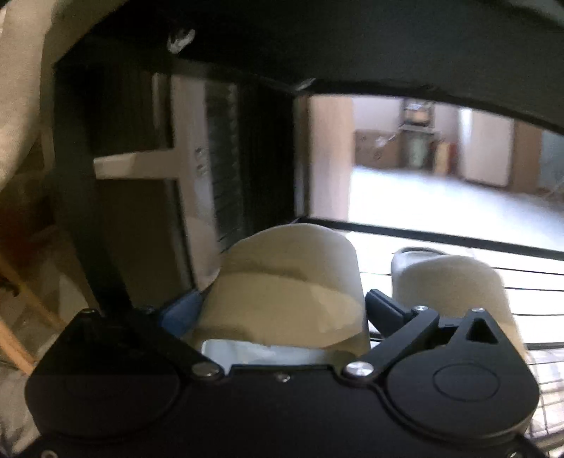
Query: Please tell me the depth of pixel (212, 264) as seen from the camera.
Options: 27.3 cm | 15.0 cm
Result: 27.3 cm
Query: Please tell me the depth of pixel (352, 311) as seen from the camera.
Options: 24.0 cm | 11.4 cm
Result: 11.4 cm
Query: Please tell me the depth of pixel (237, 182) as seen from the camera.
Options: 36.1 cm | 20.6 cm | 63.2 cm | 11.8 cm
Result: 36.1 cm
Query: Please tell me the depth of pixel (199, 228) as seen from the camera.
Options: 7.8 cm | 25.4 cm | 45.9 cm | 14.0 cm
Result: 25.4 cm
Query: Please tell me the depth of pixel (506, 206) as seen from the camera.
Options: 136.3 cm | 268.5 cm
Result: 136.3 cm
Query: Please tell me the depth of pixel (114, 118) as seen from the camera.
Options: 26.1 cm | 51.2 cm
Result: 26.1 cm
